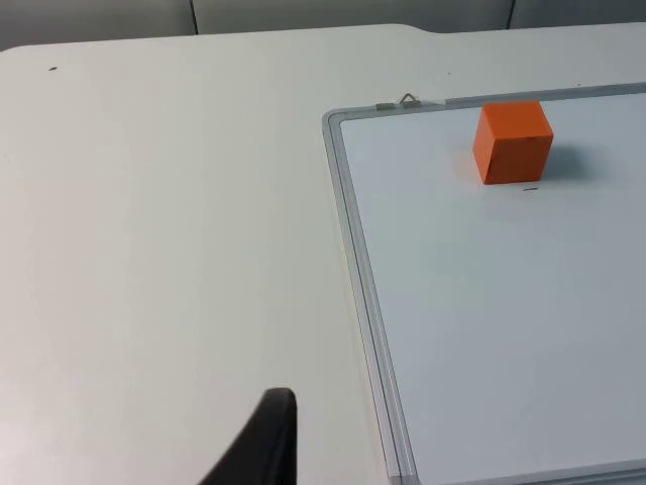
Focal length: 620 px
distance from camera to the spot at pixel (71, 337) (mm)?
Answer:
around 453 mm
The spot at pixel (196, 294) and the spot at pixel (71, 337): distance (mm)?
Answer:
around 93 mm
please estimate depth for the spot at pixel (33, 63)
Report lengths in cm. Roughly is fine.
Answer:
around 70 cm
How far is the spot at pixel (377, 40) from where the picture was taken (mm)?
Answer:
around 730 mm
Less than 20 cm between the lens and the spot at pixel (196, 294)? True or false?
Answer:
false
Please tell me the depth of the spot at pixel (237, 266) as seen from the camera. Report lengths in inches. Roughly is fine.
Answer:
around 20 in
